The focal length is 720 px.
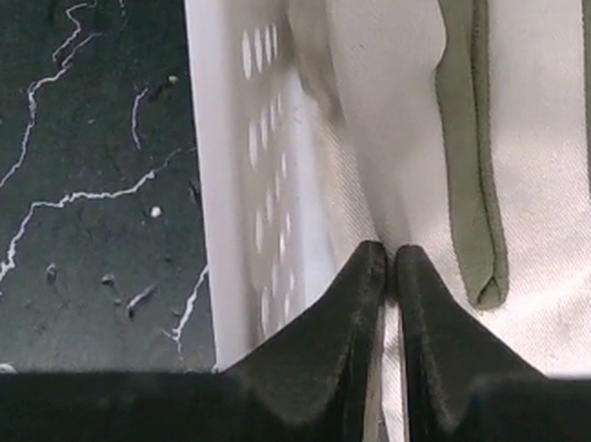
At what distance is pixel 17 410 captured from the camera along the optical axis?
0.036m

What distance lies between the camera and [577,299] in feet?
0.532

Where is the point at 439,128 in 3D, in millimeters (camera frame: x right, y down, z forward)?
(31, -20, 150)

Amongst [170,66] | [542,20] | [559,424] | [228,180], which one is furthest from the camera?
[170,66]

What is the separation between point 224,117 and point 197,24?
0.048 ft

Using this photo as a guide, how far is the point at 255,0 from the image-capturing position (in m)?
0.135

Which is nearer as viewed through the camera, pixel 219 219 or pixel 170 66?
pixel 219 219

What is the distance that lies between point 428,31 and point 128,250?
3.98 inches

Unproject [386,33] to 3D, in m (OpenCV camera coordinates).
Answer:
(0.020, -0.040, 0.150)

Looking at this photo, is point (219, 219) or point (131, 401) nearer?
point (131, 401)

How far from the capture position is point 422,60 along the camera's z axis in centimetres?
14.9

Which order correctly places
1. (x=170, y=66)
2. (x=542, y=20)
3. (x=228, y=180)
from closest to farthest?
1. (x=228, y=180)
2. (x=542, y=20)
3. (x=170, y=66)

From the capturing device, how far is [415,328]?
97 mm

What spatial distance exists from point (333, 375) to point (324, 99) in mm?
101

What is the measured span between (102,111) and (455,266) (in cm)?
9.9

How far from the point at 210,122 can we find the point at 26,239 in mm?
107

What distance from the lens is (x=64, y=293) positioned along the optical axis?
0.669 feet

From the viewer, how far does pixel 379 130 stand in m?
0.152

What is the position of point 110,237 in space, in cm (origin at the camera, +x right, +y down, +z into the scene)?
(-4.9, 0.4, 19.9)

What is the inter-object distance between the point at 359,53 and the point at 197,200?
6.7 centimetres

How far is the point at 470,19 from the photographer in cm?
15.5

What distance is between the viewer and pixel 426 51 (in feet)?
0.489

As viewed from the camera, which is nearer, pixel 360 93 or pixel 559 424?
pixel 559 424
